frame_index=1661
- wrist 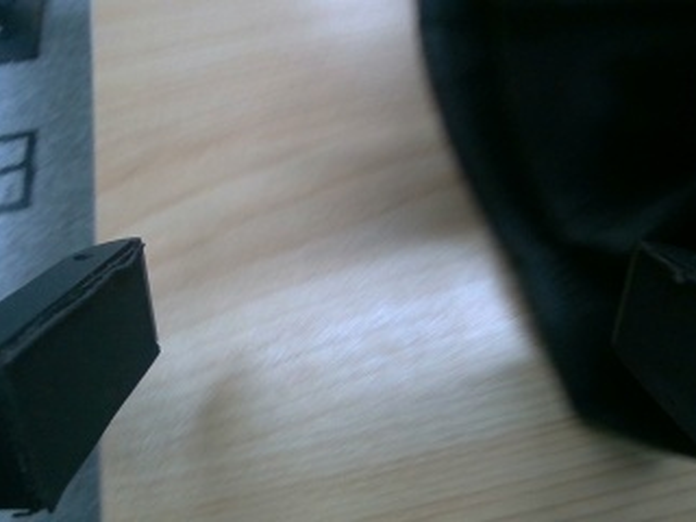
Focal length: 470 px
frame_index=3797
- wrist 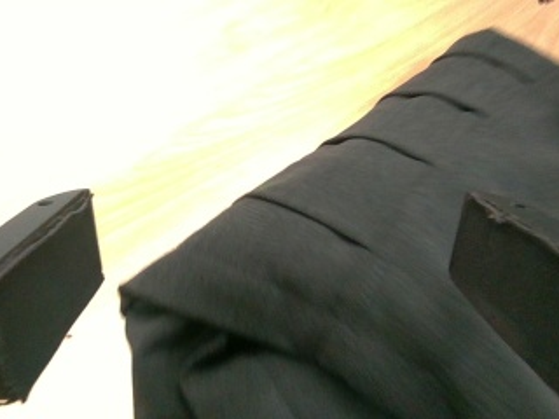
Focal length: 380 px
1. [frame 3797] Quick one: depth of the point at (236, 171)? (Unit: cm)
About 22.3 cm
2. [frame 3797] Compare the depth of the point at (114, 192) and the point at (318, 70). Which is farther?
The point at (318, 70)
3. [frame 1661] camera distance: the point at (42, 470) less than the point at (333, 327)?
Yes
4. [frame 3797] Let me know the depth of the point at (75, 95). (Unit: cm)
About 24.3 cm
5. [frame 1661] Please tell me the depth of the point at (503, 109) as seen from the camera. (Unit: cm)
About 14.3 cm
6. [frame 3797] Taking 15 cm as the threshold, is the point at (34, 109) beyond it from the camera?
Yes
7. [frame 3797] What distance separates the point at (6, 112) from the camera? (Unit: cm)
About 23.0 cm
